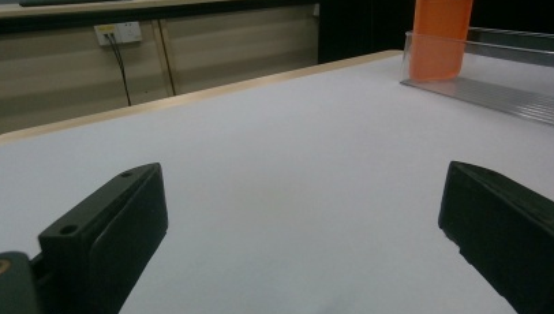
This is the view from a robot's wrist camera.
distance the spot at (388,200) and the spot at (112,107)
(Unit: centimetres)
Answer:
roughly 140.1 centimetres
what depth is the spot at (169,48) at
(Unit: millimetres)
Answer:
Maybe 1383 millimetres.
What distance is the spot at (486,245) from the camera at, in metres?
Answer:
Close to 0.076 metres.
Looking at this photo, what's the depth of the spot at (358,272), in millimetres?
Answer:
Close to 178 millimetres.
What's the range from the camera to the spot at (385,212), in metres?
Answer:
It's roughly 0.219 metres from the lens.
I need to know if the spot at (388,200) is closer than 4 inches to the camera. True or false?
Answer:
false
